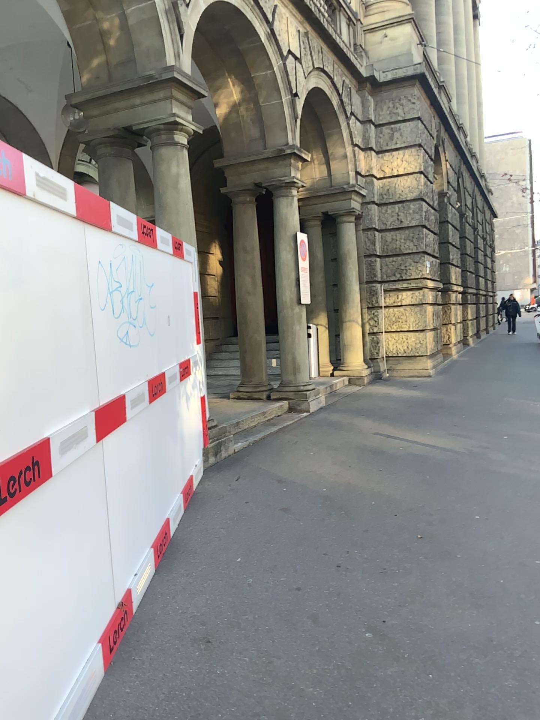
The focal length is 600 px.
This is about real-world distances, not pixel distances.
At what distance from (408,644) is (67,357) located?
6.44 feet

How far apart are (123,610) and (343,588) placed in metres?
1.18

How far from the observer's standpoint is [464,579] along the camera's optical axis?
10.8 feet

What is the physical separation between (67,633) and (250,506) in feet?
8.14

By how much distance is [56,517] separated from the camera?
2.19 meters

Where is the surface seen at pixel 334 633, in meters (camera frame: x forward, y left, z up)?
(2.82, -0.31, -1.33)

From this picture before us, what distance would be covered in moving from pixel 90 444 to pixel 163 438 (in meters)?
1.47

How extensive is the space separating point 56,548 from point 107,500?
620 millimetres

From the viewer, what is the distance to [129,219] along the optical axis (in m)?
3.41

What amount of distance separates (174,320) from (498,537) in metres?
2.65

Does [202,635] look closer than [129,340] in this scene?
Yes

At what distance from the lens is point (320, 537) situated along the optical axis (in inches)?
156

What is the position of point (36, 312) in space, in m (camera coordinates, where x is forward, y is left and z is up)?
(2.10, 0.82, 0.14)

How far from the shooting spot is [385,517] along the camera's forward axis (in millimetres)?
4242

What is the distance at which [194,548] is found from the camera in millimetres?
3869

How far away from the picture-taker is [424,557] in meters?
3.59

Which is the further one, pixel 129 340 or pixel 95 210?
pixel 129 340

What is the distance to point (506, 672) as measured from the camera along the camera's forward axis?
2486mm

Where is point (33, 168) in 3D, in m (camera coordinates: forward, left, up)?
(2.13, 0.84, 0.65)

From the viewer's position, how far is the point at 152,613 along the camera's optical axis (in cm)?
306
